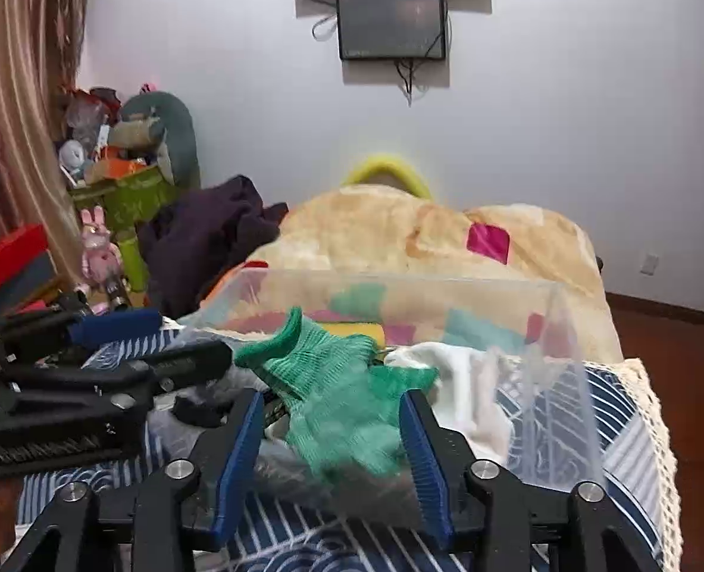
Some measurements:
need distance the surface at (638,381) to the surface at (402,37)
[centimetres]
130.0 centimetres

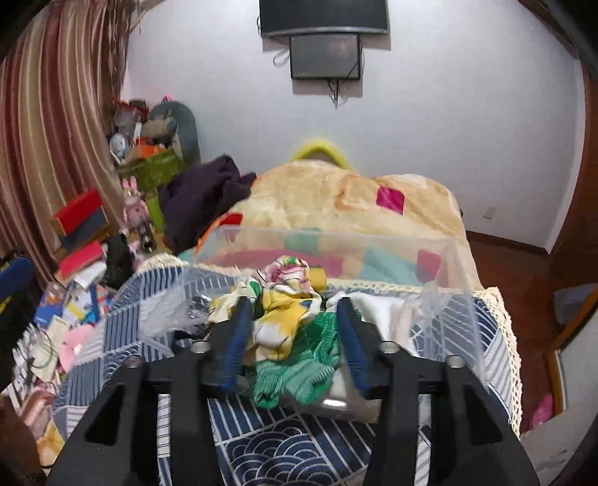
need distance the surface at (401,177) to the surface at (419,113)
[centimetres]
75.6 centimetres

